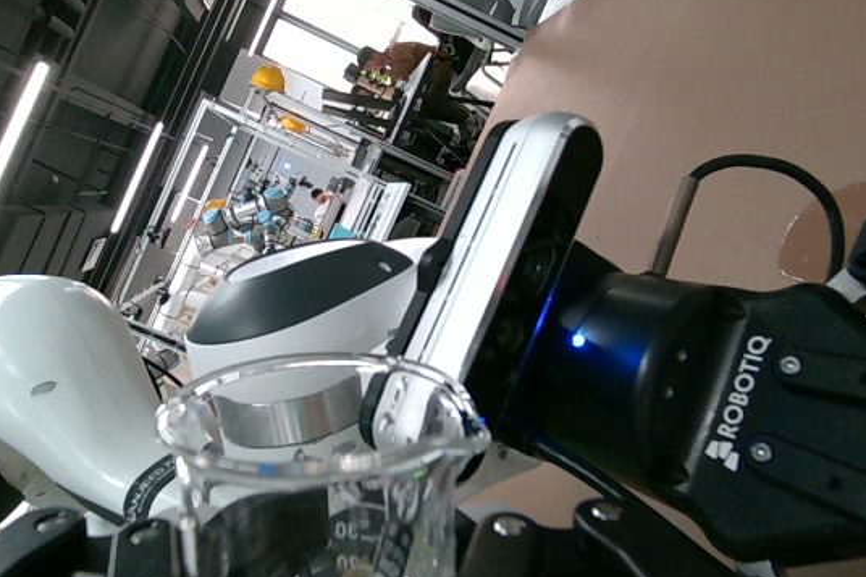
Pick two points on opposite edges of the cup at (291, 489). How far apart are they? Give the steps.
True size ~ 4.7 cm
Opposite edges: (181, 489), (453, 489)
Apparent size = 453 - 181 = 272 px
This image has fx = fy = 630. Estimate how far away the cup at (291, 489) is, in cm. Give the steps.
Depth = focal length * true size / apparent size = 630 * 4.7 / 272 = 10.9 cm
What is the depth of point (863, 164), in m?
0.39
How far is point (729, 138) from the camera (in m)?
0.54
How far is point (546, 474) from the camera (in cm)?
58.6
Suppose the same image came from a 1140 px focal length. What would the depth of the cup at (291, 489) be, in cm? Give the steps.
Depth = focal length * true size / apparent size = 1140 * 4.7 / 272 = 19.7 cm
